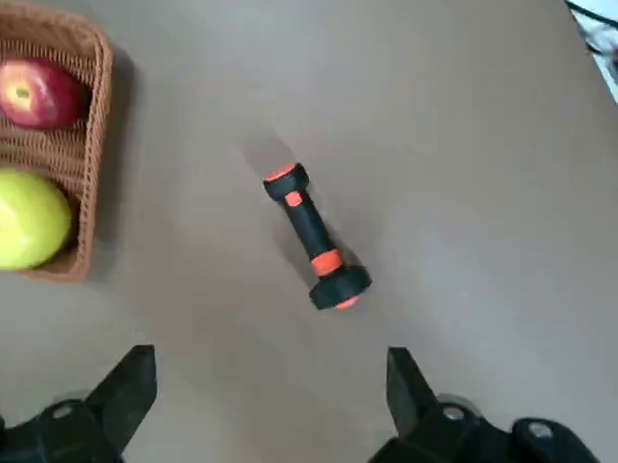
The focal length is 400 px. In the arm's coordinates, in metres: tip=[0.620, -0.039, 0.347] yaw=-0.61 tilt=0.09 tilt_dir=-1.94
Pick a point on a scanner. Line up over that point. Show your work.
Scanner: pixel (313, 238)
Going straight down, the gripper lands at: (285, 216)
Offset right in the picture ≈ 0.030 m
Offset up in the picture ≈ -0.023 m
Picture right, in the arm's axes = (cos(yaw), sin(yaw)) = (cos(-0.61), sin(-0.61)) = (0.820, -0.573)
Picture up, in the arm's axes = (-sin(yaw), cos(yaw)) = (0.573, 0.820)
Move = offset right * picture right + offset up * picture up = 0.030 * (0.820, -0.573) + (-0.023) * (0.573, 0.820) = (0.011, -0.036) m
Goal = tip + move = (0.620, -0.039) + (0.011, -0.036) = (0.631, -0.075) m
Length of the move = sqrt(0.011^2 + (-0.036)^2) = 0.038 m
Lined up to begin with (within 0.02 m)? 0.038 >= 0.02, so no
